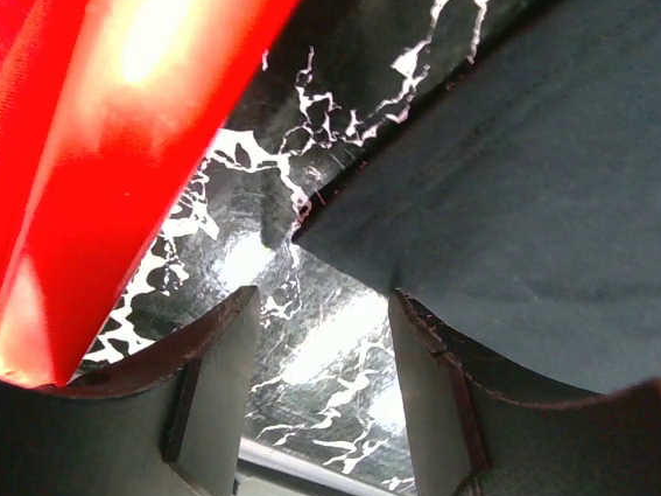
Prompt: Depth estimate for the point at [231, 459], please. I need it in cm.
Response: 12 centimetres

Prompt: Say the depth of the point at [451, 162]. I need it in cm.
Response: 13 centimetres

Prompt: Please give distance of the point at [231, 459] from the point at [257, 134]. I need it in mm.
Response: 87 millimetres

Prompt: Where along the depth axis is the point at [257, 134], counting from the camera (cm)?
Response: 13 centimetres

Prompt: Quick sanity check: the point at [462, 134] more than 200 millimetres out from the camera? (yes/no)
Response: no

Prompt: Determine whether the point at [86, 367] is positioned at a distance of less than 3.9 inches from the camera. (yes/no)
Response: no

